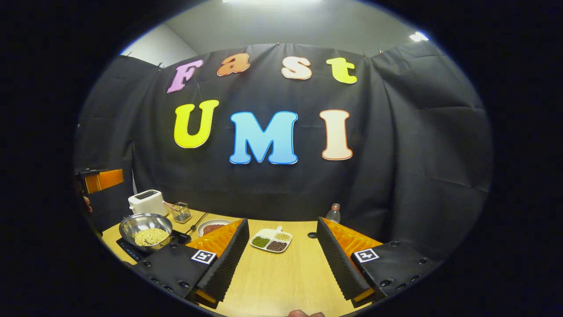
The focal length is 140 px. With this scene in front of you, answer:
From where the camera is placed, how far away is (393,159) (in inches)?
23.74

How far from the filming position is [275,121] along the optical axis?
0.708 metres

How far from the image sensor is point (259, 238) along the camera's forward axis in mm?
520

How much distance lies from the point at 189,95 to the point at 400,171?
4.414 feet

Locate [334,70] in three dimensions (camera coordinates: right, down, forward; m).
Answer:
(0.333, -0.671, 0.685)

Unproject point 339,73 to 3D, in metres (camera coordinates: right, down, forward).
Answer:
(0.365, -0.646, 0.685)

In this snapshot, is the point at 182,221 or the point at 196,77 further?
the point at 196,77

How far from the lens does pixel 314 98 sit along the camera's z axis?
69.9 cm

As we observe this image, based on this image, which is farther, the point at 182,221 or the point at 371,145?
the point at 371,145

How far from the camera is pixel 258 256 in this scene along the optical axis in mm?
417

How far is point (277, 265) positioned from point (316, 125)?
74.2 centimetres

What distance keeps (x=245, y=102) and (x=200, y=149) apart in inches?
15.49

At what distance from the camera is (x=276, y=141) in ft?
2.345

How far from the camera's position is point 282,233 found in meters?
0.562

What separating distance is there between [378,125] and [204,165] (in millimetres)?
1025

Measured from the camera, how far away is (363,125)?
68.4 cm

